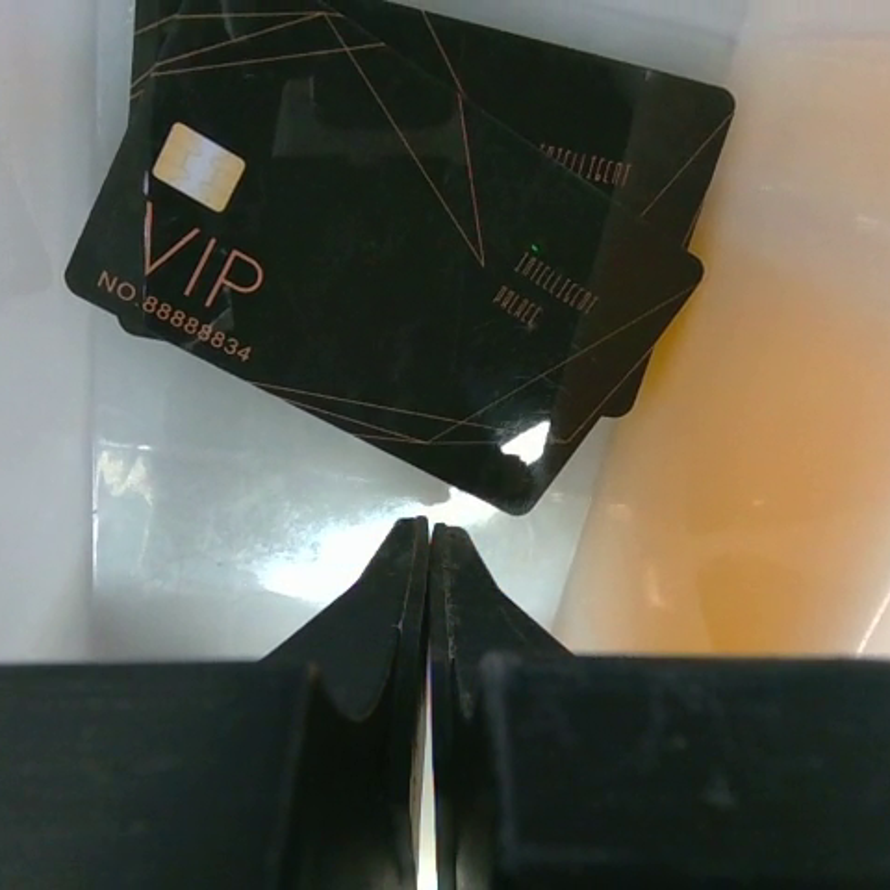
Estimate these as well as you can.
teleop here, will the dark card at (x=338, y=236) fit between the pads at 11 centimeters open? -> yep
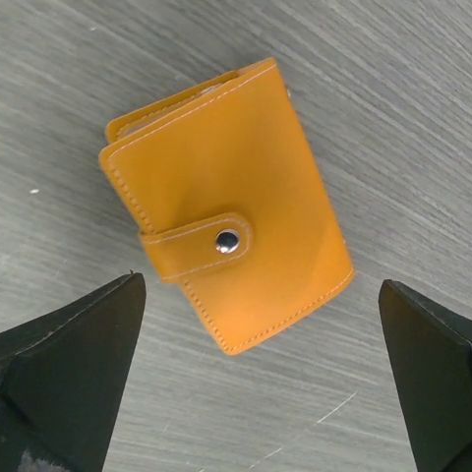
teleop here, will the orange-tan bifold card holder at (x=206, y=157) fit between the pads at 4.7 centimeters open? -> nope
